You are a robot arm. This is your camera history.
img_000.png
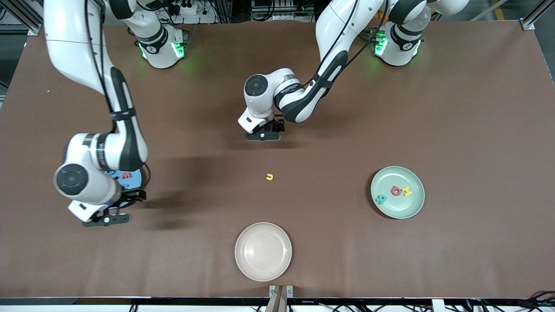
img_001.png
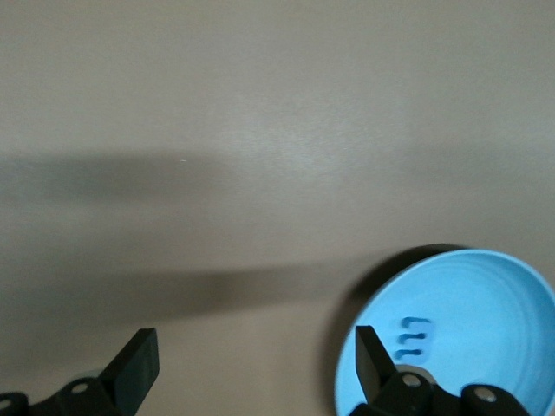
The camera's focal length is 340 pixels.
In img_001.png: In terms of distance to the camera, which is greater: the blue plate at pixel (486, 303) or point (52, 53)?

The blue plate at pixel (486, 303)

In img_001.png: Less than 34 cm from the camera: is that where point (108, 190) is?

Yes

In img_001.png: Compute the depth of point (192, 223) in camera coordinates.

About 23.0 cm

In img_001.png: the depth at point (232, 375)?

About 24.9 cm

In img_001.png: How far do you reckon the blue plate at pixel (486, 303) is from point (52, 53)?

About 36.1 cm

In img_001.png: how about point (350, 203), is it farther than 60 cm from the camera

No

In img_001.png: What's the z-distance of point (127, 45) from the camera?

About 20.9 cm

